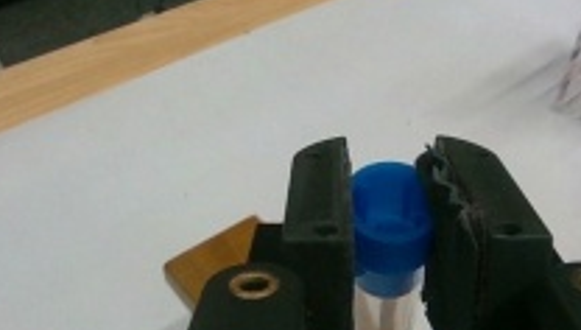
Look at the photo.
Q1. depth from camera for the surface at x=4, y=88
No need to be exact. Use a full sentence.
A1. The surface at x=4, y=88 lies at roughly 44 cm from the camera.

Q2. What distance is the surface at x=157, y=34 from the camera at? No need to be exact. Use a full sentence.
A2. Looking through the camera, the surface at x=157, y=34 is about 49 cm away.

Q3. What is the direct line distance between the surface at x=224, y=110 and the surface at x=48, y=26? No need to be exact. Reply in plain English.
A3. Straight-line distance, the surface at x=224, y=110 to the surface at x=48, y=26: 143 cm.

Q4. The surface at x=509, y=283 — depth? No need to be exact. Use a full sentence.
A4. The depth of the surface at x=509, y=283 is 7 cm.

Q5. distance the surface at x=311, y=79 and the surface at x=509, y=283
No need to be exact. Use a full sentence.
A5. The distance from the surface at x=311, y=79 to the surface at x=509, y=283 is 35 cm.

